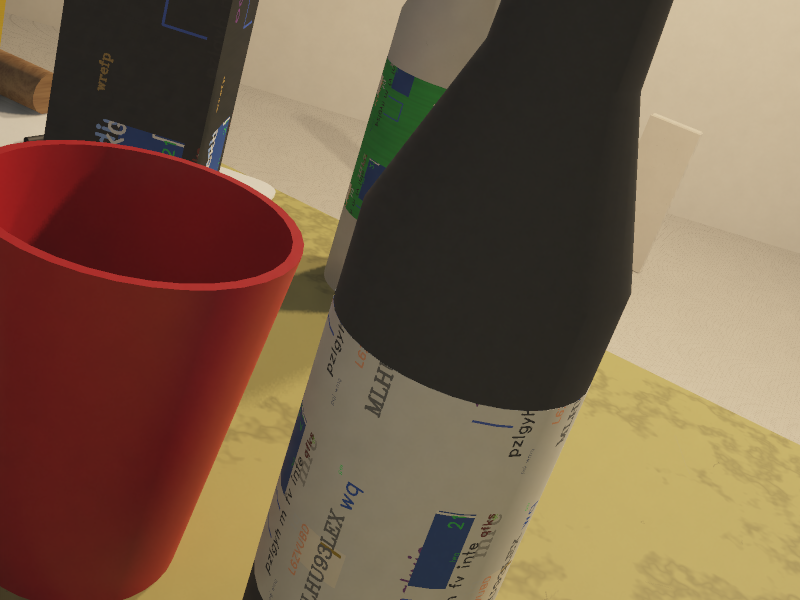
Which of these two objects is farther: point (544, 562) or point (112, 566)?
point (544, 562)

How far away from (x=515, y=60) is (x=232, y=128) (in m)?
2.962

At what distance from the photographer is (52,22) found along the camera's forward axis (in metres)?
3.453

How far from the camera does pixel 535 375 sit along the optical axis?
0.190m

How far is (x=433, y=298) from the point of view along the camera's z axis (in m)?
0.185

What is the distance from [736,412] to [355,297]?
7.425 feet

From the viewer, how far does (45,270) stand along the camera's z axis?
208mm

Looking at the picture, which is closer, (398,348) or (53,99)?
(398,348)

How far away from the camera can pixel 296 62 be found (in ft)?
11.448

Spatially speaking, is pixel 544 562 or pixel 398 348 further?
pixel 544 562

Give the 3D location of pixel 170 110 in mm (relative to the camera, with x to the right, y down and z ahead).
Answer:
(-105, -87, 448)

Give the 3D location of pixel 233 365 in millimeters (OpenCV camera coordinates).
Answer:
(-41, 16, 240)

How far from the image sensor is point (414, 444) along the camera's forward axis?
0.643 feet

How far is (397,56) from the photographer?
1.450 ft

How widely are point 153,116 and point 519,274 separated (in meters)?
0.312

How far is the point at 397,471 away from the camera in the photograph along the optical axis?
0.654 ft

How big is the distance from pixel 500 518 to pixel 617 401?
10.90 inches
